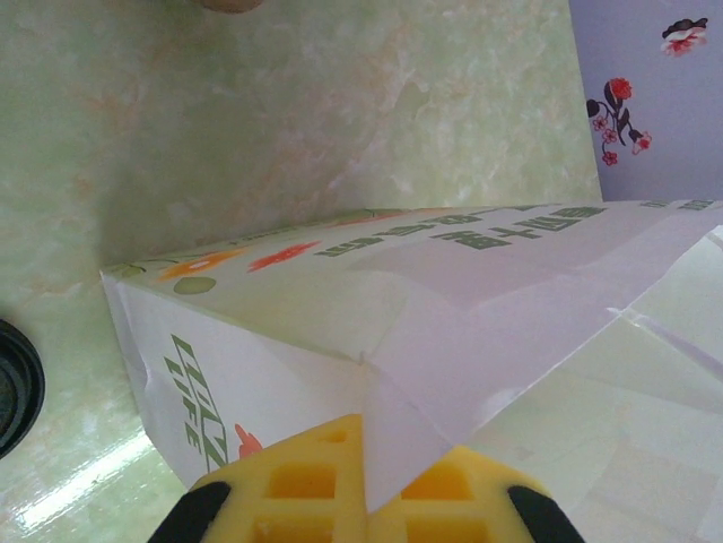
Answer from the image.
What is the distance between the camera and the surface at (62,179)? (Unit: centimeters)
25.7 centimeters

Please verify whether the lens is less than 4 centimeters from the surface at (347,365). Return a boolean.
false

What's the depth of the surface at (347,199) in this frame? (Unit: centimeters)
37.2 centimeters

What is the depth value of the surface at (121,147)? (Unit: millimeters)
273 millimeters

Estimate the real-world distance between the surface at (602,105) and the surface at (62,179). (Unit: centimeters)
63.0 centimeters

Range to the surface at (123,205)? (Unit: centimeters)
27.7 centimeters

